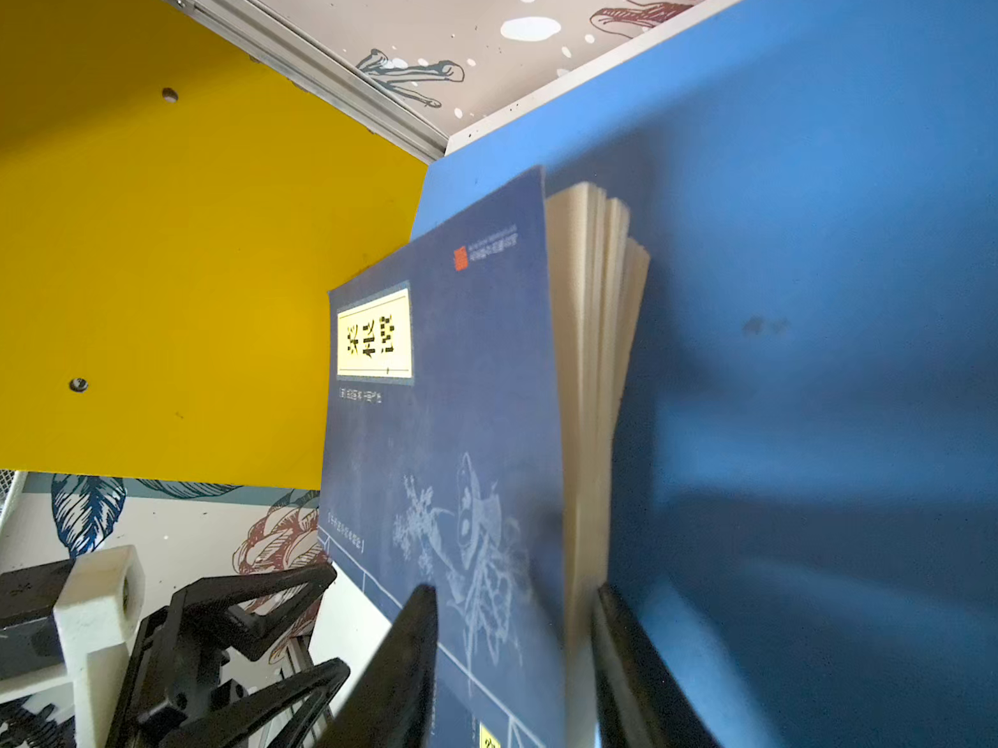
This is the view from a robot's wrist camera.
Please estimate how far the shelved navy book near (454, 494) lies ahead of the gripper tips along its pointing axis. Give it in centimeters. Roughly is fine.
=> 4 cm.
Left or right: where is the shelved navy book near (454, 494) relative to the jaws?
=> Left.
